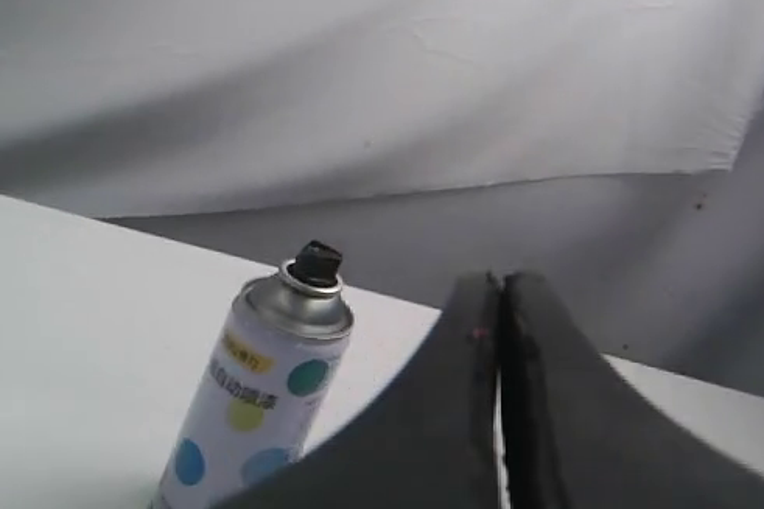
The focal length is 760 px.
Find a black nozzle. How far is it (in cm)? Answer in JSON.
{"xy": [316, 265], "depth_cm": 36.7}
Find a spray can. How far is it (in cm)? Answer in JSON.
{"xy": [288, 324], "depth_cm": 35.3}
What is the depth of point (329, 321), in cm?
36.7
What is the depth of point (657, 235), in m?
1.114
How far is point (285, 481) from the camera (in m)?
0.063
